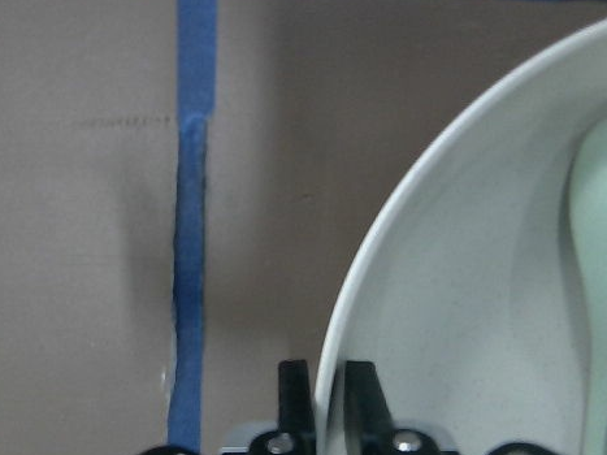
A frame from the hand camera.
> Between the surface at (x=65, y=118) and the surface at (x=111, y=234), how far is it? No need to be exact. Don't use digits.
Three centimetres.
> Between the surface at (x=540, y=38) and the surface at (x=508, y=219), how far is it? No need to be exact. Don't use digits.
Five centimetres.
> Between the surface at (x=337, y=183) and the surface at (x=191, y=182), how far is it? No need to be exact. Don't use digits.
Four centimetres.
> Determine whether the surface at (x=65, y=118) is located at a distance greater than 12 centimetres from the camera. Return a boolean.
True
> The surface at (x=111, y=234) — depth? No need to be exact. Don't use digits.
Seventeen centimetres.
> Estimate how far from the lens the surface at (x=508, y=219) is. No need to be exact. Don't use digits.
Sixteen centimetres.
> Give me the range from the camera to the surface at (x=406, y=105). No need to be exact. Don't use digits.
Seventeen centimetres.
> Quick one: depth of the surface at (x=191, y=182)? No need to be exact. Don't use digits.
Seventeen centimetres.
